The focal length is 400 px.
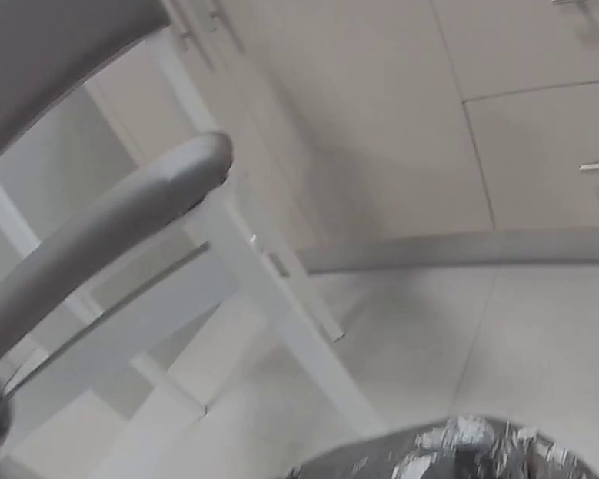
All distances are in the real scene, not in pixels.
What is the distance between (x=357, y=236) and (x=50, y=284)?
0.64 meters

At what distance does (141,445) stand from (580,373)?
0.89 meters

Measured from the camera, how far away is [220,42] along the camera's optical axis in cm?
71.8

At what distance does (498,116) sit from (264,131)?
0.42 meters

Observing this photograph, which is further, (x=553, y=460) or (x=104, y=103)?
(x=104, y=103)

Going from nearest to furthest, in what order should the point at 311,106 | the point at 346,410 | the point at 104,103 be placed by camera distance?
the point at 346,410 < the point at 311,106 < the point at 104,103

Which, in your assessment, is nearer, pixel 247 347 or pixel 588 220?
pixel 588 220

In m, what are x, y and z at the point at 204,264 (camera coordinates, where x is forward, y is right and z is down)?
(0.290, -0.067, 0.016)

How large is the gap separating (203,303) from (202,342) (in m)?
0.81

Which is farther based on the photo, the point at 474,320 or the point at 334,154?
the point at 334,154

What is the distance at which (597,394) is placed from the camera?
39.5 centimetres

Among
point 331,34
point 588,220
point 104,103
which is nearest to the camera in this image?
point 588,220

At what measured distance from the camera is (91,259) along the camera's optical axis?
0.25 m

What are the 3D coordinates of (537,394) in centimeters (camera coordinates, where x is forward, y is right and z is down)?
(44.5, 32.0, 19.6)

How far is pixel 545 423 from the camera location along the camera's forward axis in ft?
1.32

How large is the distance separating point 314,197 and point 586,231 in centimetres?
51.1

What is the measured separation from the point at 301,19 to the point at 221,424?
71.1 centimetres

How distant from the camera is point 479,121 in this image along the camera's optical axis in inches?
21.86

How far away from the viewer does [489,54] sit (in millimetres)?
496

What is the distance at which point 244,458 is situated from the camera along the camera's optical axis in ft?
2.04

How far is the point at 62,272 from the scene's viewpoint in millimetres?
251

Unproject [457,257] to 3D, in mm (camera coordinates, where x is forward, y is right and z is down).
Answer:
(784, 319, 26)

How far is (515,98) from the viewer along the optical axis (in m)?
0.51
